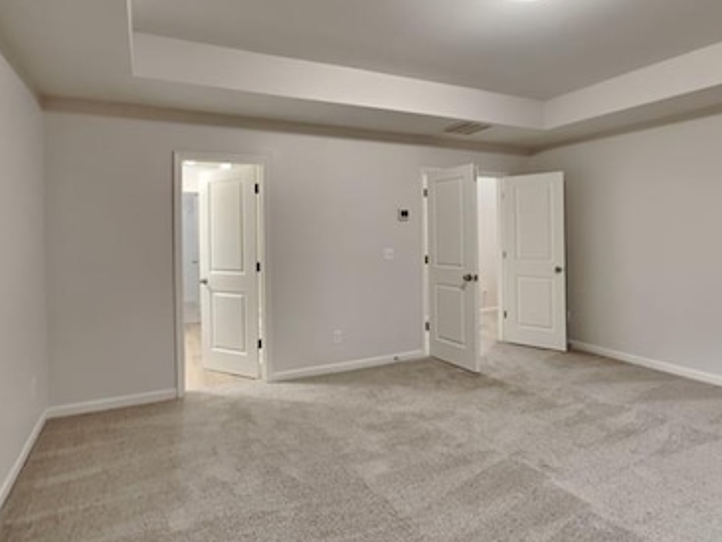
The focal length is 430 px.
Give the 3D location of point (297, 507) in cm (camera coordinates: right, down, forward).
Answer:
(-34, 117, 215)

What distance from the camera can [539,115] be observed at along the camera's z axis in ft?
15.3

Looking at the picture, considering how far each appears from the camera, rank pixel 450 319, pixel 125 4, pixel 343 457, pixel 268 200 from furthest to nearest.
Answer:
1. pixel 450 319
2. pixel 268 200
3. pixel 343 457
4. pixel 125 4

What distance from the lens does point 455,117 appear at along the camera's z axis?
4.05 metres

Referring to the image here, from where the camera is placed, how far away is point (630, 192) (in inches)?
190

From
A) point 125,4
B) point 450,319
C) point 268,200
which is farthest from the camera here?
point 450,319

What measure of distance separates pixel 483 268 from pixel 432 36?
5.34 metres

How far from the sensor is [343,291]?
430 cm

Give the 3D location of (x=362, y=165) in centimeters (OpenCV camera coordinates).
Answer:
(-2, -109, 435)

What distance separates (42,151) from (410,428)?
3.33 m

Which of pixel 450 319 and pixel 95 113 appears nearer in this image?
pixel 95 113

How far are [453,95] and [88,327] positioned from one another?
372 centimetres

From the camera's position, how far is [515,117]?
4.47m

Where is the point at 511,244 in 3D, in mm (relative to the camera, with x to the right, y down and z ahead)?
(1760, -346, 5549)

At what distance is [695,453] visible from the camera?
296 cm

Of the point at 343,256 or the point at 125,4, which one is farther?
the point at 343,256

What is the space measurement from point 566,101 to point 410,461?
3.77 metres

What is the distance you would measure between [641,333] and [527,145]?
2.42 metres

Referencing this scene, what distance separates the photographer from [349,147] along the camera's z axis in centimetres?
426

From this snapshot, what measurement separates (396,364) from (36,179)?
360 centimetres

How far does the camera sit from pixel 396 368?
14.6 feet

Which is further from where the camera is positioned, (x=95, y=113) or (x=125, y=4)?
(x=95, y=113)

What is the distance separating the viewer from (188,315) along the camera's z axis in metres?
6.82
